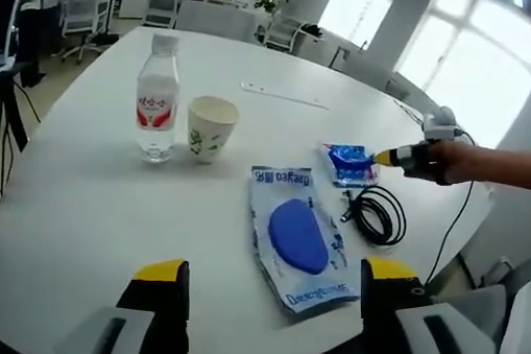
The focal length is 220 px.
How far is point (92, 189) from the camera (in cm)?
20.6
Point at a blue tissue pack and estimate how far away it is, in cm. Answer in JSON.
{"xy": [297, 241], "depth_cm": 26.1}
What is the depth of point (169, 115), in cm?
23.7
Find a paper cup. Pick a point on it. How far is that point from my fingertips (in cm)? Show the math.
Where the fingertips would meet: pixel (271, 252), depth: about 12.4 cm
Paper cup: pixel (204, 144), depth: about 29.0 cm
Forward = object depth - fingertip depth = 29.0 - 12.4 = 16.6 cm
Right of the fingertips: about -9.5 cm
Down from the fingertips: about -8.1 cm
Straight-line distance = sqrt(forward^2 + right^2 + down^2) = sqrt(16.6^2 + (-9.5)^2 + (-8.1)^2) = 20.8 cm
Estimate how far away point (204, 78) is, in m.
0.523
